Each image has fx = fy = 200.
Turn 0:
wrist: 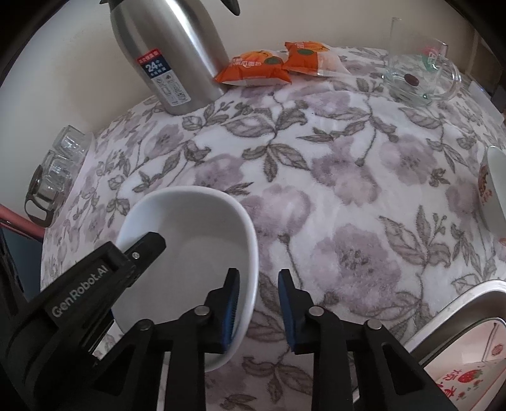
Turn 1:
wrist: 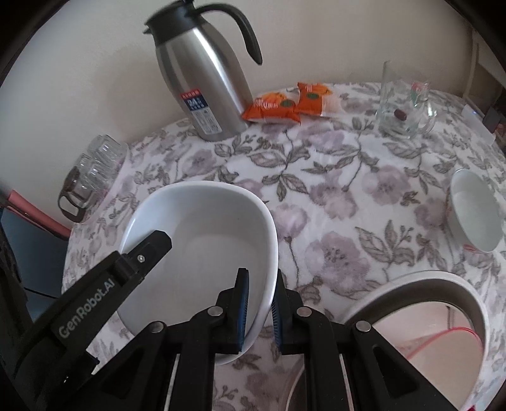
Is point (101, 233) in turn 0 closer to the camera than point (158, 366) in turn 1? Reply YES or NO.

NO

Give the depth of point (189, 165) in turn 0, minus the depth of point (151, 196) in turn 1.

7 cm

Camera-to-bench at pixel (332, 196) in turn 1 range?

23 cm

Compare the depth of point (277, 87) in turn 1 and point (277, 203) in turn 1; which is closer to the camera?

point (277, 203) in turn 1

